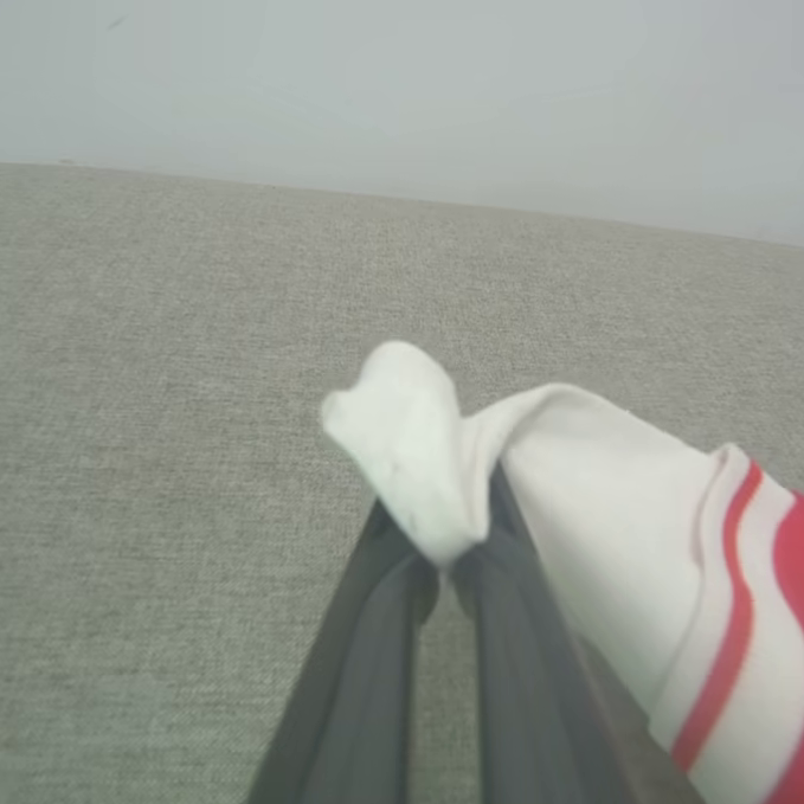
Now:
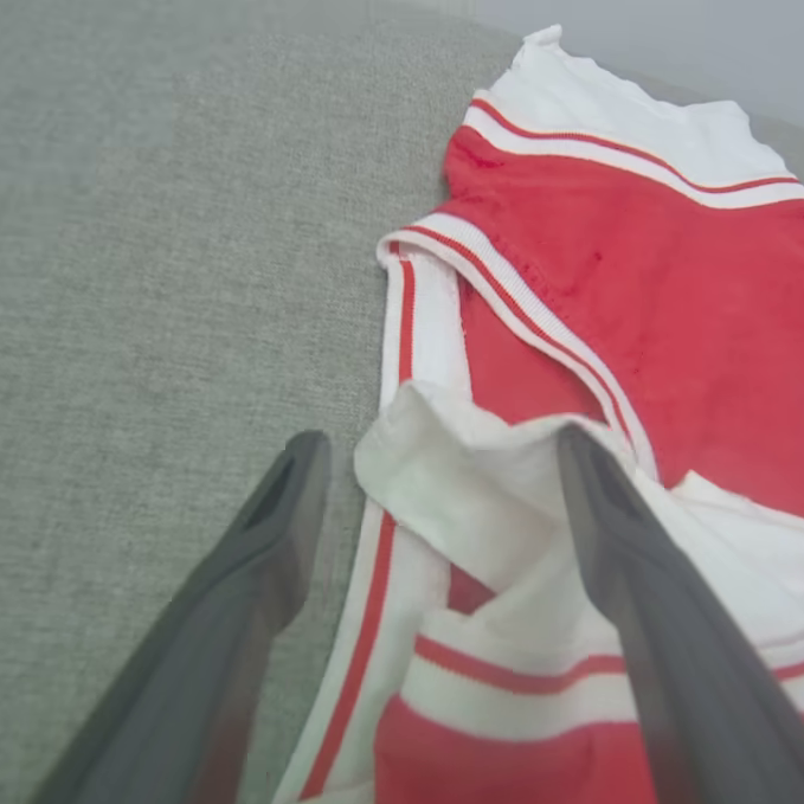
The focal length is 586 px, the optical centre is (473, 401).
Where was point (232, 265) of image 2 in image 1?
[99, 432]
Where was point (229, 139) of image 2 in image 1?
[121, 320]
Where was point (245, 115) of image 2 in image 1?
[141, 298]
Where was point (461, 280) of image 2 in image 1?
moved
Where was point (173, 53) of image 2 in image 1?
[86, 257]
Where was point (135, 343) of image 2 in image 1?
out of view
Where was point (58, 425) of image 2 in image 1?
out of view
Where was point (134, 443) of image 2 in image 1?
out of view
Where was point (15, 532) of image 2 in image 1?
out of view
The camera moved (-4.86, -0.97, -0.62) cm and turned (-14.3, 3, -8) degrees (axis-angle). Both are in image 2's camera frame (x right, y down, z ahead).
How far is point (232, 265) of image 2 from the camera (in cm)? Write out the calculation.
Match in image 1: (99, 432)
Lens distortion: small
With the camera's turn undone = (99, 432) rotated by (14.3, -3, 8) degrees = (52, 224)
Disparity in x = 52 - 232 = -180 px
Pixels from centre = 52 - 473 = -421 px
Depth = (focal length * move right - pixels from centre * move ahead) / disparity = (586 * (-4.86) - (-421) * (-0.62)) / (-180) = (-2847.96 - 261.02) / (-180) = -3108.98 / (-180) = 17.3 cm
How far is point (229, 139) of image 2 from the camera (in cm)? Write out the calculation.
Match in image 1: (121, 320)
Lens distortion: small
With the camera's turn undone = (121, 320) rotated by (14.3, -3, 8) degrees = (74, 98)
Disparity in x = 74 - 229 = -155 px
Pixels from centre = 74 - 473 = -399 px
Depth = (focal length * move right - pixels from centre * move ahead) / disparity = (586 * (-4.86) - (-399) * (-0.62)) / (-155) = (-2847.96 - 247.38) / (-155) = -3095.34 / (-155) = 20.0 cm
